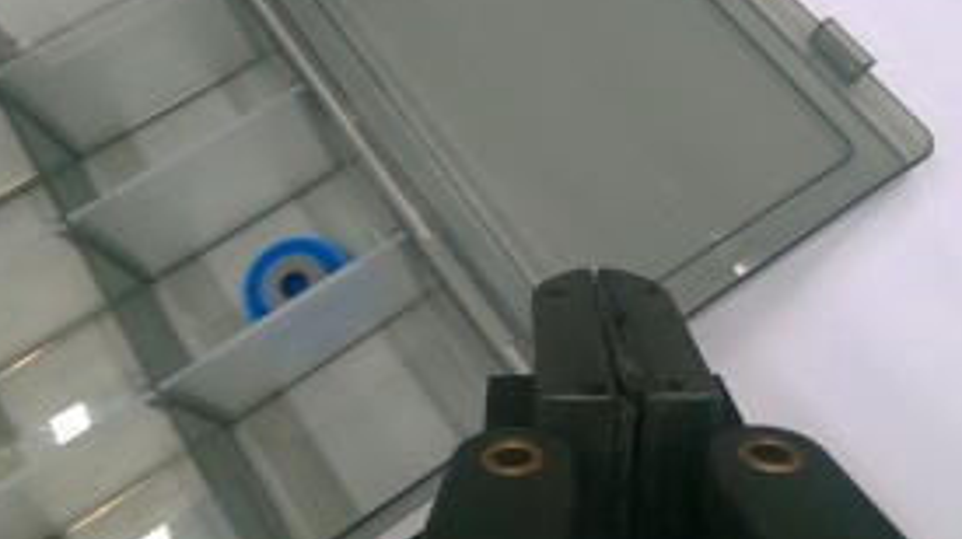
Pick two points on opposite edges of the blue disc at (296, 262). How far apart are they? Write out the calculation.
Physical size ≈ 2.7 cm
Edges: (244, 298), (329, 241)
Size in the image = √((329 - 244)² + (298 - 241)²) = 102 px
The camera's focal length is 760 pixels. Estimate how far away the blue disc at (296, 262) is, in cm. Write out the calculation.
Depth = focal length · physical size / size in the image = 760 · 2.7 / 102 = 20.1 cm
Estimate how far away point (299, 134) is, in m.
0.20
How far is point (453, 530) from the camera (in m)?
0.06
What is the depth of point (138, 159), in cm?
22.4
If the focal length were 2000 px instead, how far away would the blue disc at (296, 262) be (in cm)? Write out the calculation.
Depth = focal length · physical size / size in the image = 2000 · 2.7 / 102 = 52.9 cm
